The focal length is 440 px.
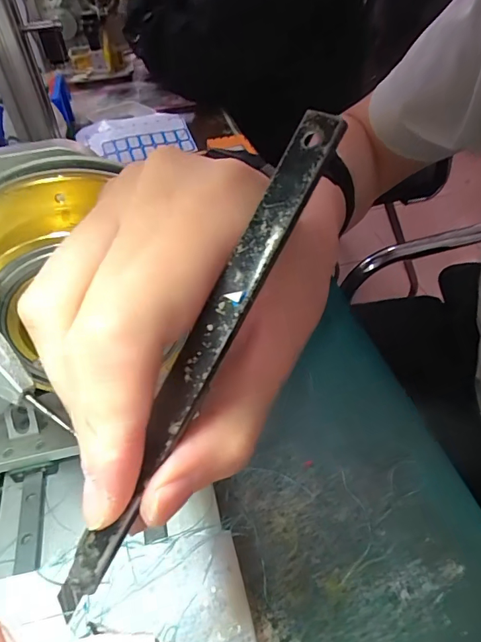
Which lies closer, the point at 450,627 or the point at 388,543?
the point at 450,627

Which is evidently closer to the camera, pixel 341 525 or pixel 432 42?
pixel 341 525

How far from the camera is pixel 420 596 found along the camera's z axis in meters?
0.244

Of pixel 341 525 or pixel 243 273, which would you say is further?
pixel 341 525

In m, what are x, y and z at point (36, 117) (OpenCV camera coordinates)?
(-0.131, -0.130, 0.281)

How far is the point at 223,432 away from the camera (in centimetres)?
11.8

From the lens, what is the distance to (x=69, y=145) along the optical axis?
0.193m

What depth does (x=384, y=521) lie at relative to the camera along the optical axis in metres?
0.273

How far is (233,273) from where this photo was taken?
0.361 ft

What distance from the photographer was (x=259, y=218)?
10.9cm

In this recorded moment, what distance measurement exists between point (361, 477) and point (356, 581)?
0.210 ft

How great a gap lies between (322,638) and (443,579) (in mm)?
77

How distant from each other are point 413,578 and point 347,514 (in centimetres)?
4.8

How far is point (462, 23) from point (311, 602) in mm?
360

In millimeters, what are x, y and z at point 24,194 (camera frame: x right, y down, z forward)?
(-86, -50, 174)

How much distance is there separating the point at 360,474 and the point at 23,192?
0.259 metres

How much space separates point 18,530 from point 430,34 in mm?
418

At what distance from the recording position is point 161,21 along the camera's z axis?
0.696m

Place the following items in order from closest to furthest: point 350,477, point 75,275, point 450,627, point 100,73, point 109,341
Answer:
point 109,341
point 75,275
point 450,627
point 350,477
point 100,73

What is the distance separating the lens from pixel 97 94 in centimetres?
86.6

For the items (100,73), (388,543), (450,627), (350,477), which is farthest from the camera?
(100,73)

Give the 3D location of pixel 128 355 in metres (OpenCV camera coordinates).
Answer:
(-0.025, 0.008, 0.097)

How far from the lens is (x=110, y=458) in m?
0.101
